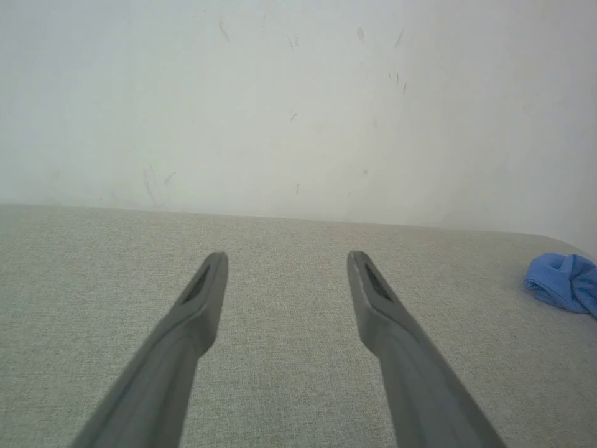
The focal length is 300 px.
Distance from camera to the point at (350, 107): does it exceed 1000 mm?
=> nope
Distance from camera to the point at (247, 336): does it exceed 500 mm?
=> nope
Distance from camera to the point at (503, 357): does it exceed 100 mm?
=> yep
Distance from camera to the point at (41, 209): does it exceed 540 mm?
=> nope
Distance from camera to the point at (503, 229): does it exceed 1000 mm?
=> nope
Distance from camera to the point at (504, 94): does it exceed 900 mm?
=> nope
